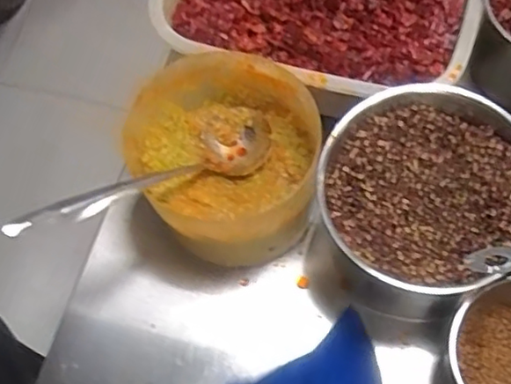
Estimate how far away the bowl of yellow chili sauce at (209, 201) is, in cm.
60.3
